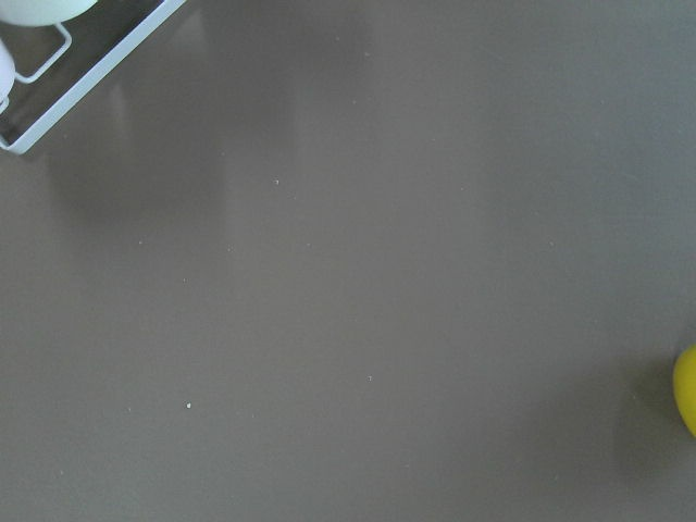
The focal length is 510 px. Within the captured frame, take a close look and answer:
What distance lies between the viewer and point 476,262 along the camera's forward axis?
0.350m

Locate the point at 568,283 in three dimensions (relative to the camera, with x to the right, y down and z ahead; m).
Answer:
(0.153, 0.013, 0.352)

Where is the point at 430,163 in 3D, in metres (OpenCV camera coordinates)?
(0.057, -0.070, 0.351)

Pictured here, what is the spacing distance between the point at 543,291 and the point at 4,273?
365 millimetres

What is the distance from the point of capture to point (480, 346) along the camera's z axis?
1.139 feet

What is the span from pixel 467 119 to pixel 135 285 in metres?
0.254

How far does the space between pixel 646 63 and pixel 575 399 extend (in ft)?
0.801

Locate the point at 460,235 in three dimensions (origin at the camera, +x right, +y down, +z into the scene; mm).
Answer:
(77, -20, 350)

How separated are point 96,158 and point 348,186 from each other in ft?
0.565

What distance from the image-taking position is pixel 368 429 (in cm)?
34.1

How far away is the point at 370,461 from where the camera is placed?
340 mm

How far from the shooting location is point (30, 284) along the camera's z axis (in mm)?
337

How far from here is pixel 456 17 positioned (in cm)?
35.7

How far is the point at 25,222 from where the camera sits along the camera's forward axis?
1.113ft

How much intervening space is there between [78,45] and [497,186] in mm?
304

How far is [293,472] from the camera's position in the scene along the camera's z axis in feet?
1.109

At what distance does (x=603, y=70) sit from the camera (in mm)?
359

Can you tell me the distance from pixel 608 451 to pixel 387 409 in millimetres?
155
